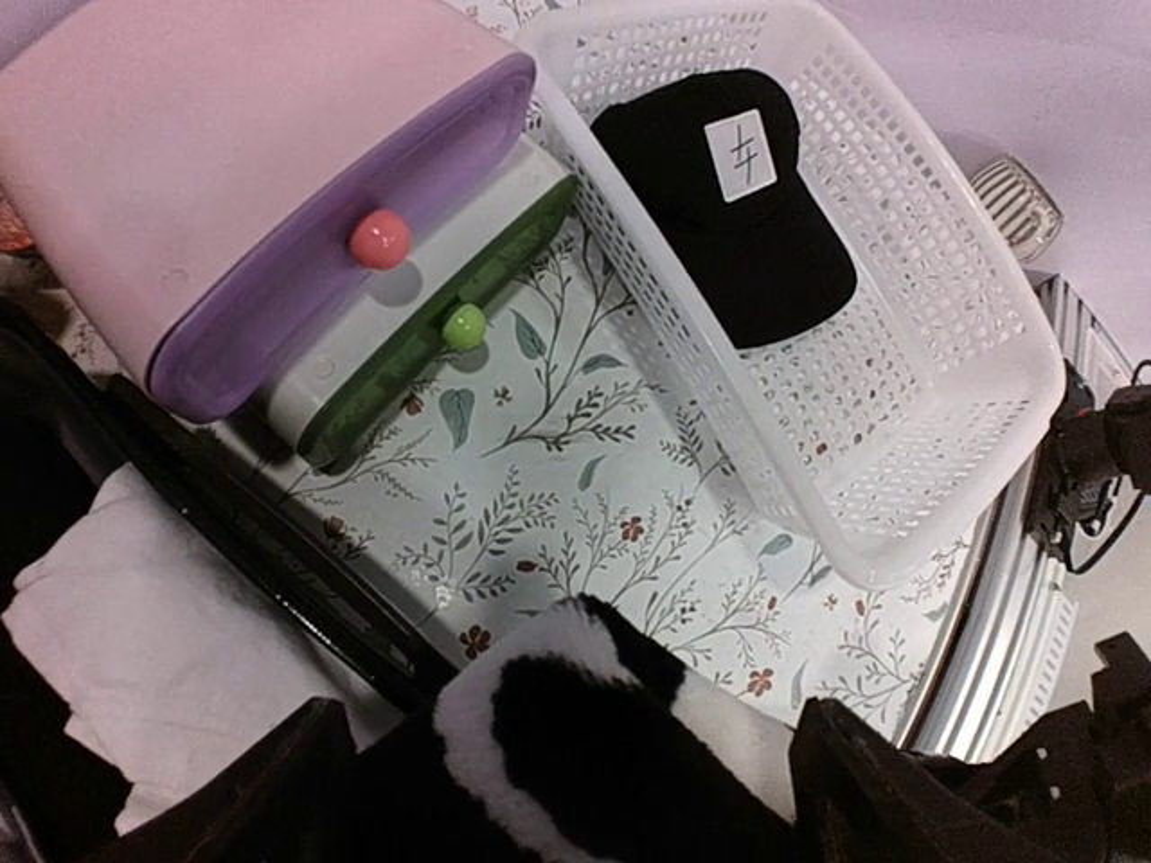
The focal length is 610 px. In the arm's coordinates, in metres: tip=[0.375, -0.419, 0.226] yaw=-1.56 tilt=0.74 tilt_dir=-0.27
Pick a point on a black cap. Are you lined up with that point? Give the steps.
Black cap: at (705, 148)
Spot straight below the gripper: (467, 632)
Gap right in the image ≈ 0.117 m
Gap up in the image ≈ 0.266 m
Image right, in the arm's axes = (cos(yaw), sin(yaw)) = (cos(-1.56), sin(-1.56)) = (0.011, -1.000)
Image up, in the arm's axes = (-sin(yaw), cos(yaw)) = (1.000, 0.011)
Move = gap right × image right + gap up × image up = 0.117 × (0.011, -1.000) + 0.266 × (1.000, 0.011) = (0.267, -0.114) m
Goal = tip + move = (0.375, -0.419) + (0.267, -0.114) = (0.642, -0.533) m
Length of the move = √(0.267² + (-0.114)²) = 0.290 m
Lined up (within 0.02 m)? 0.290 ≥ 0.02, so no
